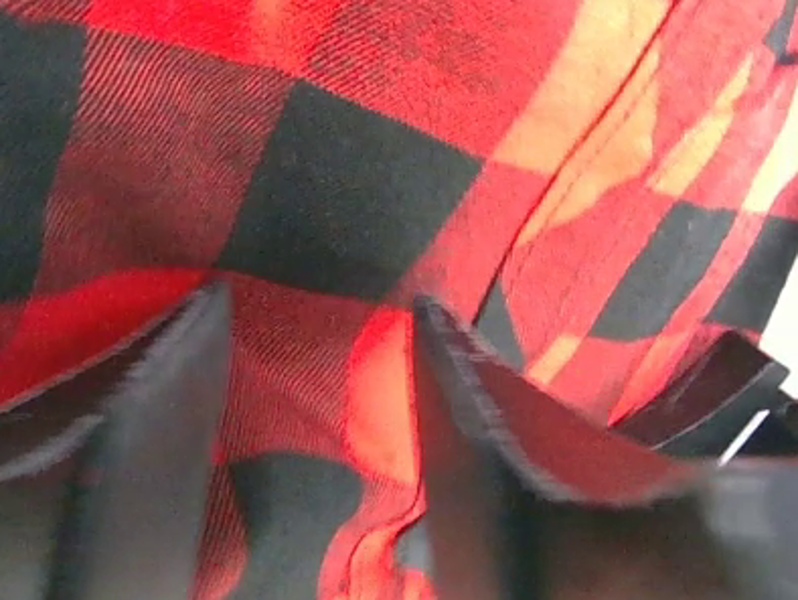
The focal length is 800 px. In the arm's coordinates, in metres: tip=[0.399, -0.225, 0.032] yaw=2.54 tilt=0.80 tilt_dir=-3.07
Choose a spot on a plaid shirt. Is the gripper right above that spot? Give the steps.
Plaid shirt: pixel (351, 15)
Going straight down, the gripper lands at: (313, 306)
Error right in the picture ≈ 0.002 m
Error up in the picture ≈ 0.055 m
Picture right, in the arm's axes = (cos(yaw), sin(yaw)) = (cos(2.54), sin(2.54)) = (-0.824, 0.566)
Picture up, in the arm's axes = (-sin(yaw), cos(yaw)) = (-0.566, -0.824)
Move = error right × picture right + error up × picture up = 0.002 × (-0.824, 0.566) + 0.055 × (-0.566, -0.824) = (-0.033, -0.044) m
Target = tip + move = (0.399, -0.225) + (-0.033, -0.044) = (0.366, -0.269) m
Distance to move = √((-0.033)² + (-0.044)²) = 0.055 m
Lined up (within 0.02 m)? 0.055 ≥ 0.02, so no
